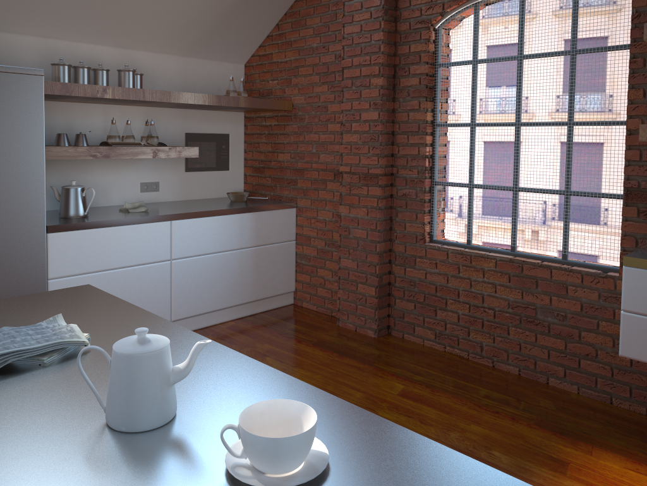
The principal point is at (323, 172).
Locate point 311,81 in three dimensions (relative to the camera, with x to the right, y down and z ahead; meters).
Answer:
(-0.09, -0.73, 4.49)

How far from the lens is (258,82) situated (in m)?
4.98

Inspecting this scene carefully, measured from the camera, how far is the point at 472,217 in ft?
11.9

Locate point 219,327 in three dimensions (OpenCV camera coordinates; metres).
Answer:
(-0.77, 1.14, 4.10)

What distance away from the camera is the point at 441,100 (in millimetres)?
3715

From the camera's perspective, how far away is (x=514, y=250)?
342 cm

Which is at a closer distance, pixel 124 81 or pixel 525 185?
pixel 124 81

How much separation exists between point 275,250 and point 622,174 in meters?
4.10

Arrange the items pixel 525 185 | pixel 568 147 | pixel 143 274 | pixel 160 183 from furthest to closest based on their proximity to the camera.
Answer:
pixel 525 185
pixel 160 183
pixel 143 274
pixel 568 147

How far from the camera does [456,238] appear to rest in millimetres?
7272

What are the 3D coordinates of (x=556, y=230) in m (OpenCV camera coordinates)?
(2.76, 0.68, 6.56)

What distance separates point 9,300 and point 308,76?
3.20m

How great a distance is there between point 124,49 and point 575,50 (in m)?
3.17

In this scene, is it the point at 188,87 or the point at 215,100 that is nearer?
the point at 215,100

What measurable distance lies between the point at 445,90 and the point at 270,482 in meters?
3.41

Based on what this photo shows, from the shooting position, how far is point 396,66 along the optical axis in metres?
3.91

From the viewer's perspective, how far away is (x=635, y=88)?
285 centimetres

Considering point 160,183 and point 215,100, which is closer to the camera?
point 215,100

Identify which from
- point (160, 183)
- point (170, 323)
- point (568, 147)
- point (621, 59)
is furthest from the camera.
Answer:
point (621, 59)

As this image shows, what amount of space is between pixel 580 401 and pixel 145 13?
12.3 feet

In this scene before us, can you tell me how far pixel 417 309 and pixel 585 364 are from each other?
43.9 inches

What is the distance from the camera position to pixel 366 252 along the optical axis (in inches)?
157

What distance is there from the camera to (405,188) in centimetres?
389
